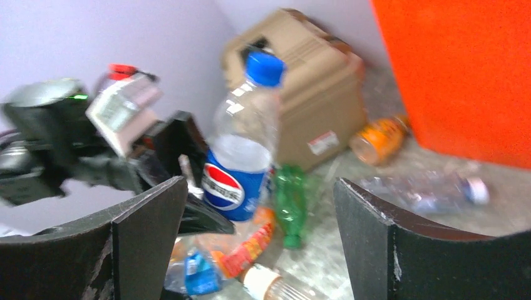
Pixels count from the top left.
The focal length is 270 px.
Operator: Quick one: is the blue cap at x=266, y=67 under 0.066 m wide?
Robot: Yes.
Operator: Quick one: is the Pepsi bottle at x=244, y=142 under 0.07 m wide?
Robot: Yes.
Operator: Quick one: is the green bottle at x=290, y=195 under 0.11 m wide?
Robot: Yes.
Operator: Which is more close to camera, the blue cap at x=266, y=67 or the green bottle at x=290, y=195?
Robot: The blue cap.
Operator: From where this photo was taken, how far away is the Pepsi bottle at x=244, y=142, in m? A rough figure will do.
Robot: 0.24 m.
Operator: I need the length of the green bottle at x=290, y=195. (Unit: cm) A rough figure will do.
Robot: 16 cm.
